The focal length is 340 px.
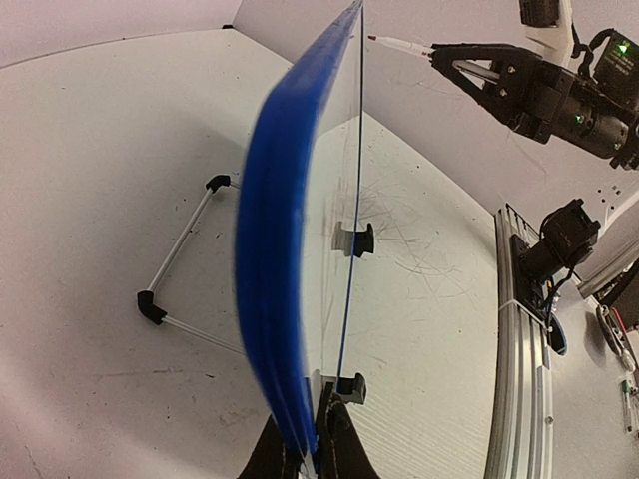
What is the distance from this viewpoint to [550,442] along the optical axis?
27.4 cm

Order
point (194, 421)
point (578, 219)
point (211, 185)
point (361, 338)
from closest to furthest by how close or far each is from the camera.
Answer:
point (194, 421) → point (361, 338) → point (211, 185) → point (578, 219)

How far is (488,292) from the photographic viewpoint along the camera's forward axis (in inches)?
17.04

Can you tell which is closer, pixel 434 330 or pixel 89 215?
pixel 89 215

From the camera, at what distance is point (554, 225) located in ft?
1.430

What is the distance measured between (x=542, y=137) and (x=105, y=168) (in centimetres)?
37.5

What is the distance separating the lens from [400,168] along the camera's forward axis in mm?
549

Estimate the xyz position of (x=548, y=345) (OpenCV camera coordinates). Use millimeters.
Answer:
(351, 166, 398)

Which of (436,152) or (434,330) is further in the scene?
(436,152)

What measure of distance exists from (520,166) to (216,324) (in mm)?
637

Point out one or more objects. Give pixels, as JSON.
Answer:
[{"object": "black-and-white wire stand", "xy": [180, 264]}]

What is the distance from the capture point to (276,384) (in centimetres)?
4.7

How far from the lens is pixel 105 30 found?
42.3 cm

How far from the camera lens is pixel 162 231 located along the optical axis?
0.259 meters

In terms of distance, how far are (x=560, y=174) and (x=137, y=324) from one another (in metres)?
0.736

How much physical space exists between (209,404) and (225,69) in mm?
495

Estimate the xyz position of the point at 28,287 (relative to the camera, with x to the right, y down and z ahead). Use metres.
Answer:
(-0.191, 0.037, 0.173)

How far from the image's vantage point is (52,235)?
0.673ft
